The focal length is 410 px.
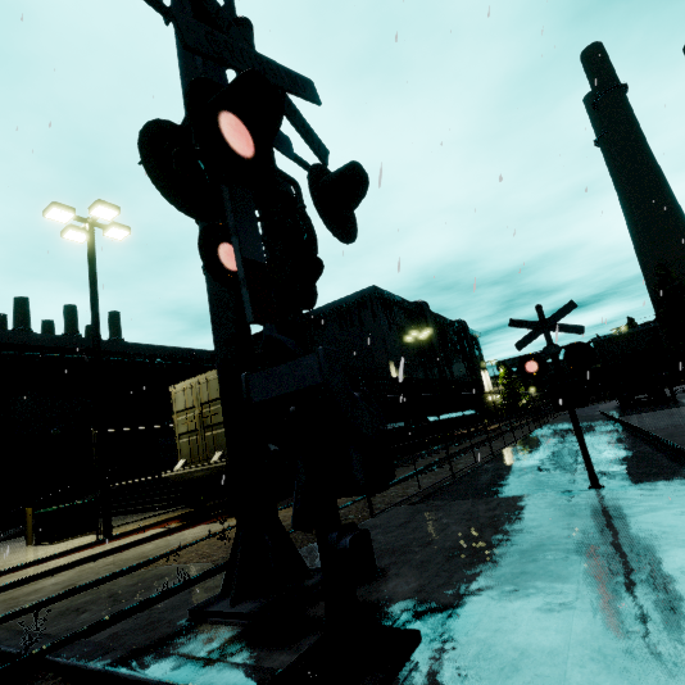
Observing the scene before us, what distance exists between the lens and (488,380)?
73486 mm

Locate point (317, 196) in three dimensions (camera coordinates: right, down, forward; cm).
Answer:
(-22, -123, 348)

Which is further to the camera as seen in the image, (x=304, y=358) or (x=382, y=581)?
(x=382, y=581)

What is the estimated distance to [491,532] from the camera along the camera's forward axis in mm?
4787

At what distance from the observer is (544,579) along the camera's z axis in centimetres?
327

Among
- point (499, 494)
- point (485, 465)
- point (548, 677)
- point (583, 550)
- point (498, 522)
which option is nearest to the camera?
point (548, 677)

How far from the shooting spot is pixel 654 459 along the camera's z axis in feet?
31.6

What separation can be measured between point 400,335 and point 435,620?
43.7m

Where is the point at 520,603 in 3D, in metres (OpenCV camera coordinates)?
(1.27, 1.87, 2.95)

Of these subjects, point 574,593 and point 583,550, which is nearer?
point 574,593

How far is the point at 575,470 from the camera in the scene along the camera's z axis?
371 inches

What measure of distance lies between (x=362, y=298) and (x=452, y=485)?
33326 mm

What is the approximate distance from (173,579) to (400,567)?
10.8 ft

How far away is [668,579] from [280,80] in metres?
5.00

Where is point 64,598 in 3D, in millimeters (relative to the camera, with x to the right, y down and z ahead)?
(-3812, 3507, 5586)

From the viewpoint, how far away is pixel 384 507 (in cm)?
769

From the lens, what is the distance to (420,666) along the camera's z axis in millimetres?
2414

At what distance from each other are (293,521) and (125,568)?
4.98m

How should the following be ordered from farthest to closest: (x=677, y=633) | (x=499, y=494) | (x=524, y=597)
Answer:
(x=499, y=494) → (x=524, y=597) → (x=677, y=633)

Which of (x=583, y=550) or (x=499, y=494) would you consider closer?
(x=583, y=550)

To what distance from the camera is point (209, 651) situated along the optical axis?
3.15 meters

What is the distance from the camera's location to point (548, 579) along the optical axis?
10.7ft

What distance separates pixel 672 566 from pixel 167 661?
384 centimetres
